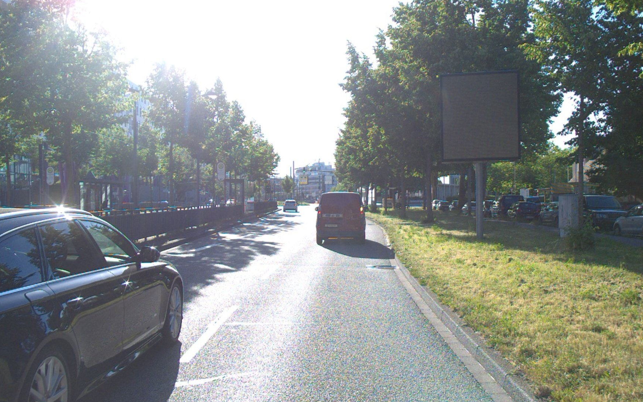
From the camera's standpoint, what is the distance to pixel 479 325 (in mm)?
6920

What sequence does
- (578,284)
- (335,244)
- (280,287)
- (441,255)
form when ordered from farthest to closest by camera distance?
(335,244)
(441,255)
(280,287)
(578,284)

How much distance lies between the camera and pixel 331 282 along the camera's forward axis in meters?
11.6

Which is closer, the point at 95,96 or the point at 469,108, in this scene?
the point at 95,96

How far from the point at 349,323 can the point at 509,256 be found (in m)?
7.16

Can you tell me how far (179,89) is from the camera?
77.4 feet

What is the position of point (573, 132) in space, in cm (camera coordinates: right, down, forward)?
(662, -172, 1553)

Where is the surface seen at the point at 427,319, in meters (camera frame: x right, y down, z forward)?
(1.44, 1.54, 8.11)

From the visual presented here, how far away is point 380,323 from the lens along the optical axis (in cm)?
777

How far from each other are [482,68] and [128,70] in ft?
40.2

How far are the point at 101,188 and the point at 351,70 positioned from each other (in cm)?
2651

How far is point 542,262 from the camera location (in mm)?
12679

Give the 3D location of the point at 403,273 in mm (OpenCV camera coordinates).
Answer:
(1819, 1549, 13284)

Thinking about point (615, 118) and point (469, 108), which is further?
point (469, 108)

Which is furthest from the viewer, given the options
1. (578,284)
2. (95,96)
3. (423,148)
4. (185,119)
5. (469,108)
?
(423,148)

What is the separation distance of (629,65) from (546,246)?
4771 millimetres

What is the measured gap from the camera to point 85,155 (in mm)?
42988

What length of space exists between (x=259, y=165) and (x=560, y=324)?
1881 inches

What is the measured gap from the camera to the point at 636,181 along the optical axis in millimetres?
46279

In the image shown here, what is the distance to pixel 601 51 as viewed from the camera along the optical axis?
1550 centimetres

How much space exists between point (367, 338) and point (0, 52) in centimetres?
1207

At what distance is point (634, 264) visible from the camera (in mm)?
11753
